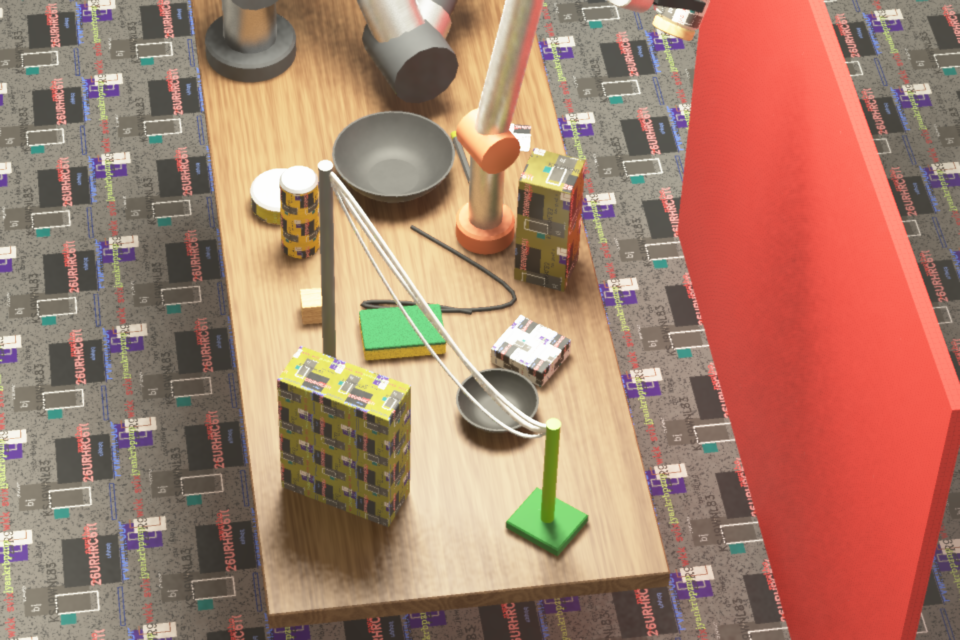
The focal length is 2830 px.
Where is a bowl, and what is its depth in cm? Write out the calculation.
Position in the image: (393, 155)
Endpoints: (332, 156), (454, 156)
Size in pixels = 454 - 332 = 122 px
True size: about 17.3 cm
Distance from the camera = focal length * true size / size in pixels = 2830 * 17.3 / 122 = 401.3 cm
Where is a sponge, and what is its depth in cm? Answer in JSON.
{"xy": [397, 333], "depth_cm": 378.8}
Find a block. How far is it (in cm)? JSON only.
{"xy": [311, 306], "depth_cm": 380.6}
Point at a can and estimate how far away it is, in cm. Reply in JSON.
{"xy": [299, 212], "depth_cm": 384.2}
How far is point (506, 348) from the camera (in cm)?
377.0
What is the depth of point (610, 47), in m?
5.304
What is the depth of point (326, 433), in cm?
351.4
